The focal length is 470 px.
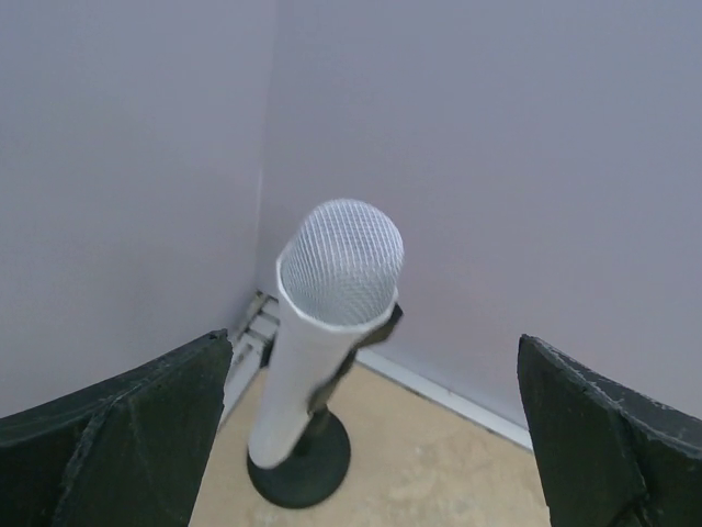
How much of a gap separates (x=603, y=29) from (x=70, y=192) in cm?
30.7

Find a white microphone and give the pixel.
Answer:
(342, 264)

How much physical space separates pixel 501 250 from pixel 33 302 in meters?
0.33

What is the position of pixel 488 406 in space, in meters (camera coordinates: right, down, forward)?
(0.174, 0.181, 0.578)

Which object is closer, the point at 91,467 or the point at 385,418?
the point at 91,467

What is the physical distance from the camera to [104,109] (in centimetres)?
25.5

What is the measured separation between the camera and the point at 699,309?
34.7 centimetres

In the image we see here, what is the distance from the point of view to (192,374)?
0.12 m

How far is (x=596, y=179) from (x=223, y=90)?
0.887ft

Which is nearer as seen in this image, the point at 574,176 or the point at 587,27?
the point at 587,27

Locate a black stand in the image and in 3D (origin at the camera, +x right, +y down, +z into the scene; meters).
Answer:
(301,467), at (-0.051, 0.212, 0.496)

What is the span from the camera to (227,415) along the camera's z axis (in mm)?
532

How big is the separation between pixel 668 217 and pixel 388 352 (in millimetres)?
365

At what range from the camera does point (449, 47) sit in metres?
0.30

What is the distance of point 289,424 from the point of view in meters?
0.27

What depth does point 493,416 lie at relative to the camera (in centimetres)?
58.0

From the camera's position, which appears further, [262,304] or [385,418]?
[262,304]

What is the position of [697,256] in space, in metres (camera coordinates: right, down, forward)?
(0.254, -0.005, 0.319)

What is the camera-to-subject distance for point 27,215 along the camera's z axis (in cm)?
24.6
